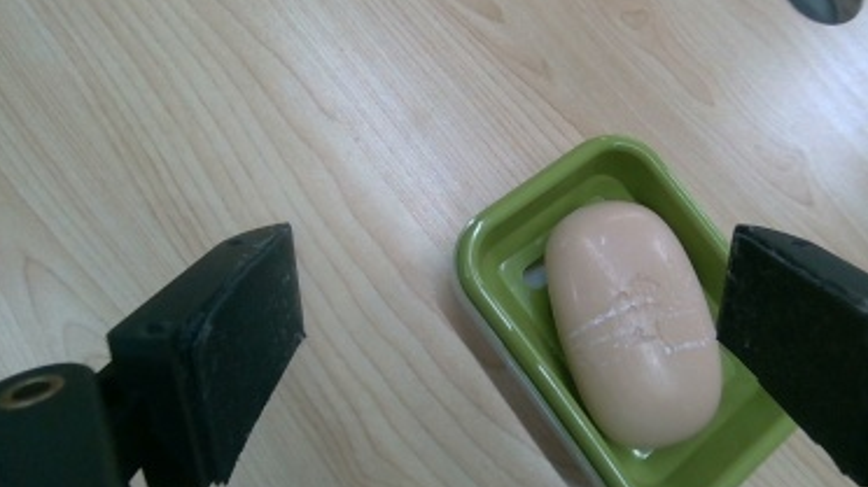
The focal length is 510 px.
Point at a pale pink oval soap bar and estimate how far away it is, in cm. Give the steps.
Position in the image: (628, 299)
Edge pixels: (595, 206), (673, 441)
Apparent size = √((673 - 595)² + (441 - 206)²) = 248 px
Actual size ≈ 8.9 cm
Depth = focal length · actual size / apparent size = 510 · 8.9 / 248 = 18.3 cm
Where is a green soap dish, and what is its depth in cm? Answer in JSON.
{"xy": [680, 478], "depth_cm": 18.2}
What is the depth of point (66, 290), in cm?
19.5
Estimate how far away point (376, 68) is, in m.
0.234
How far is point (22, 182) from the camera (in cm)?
20.3
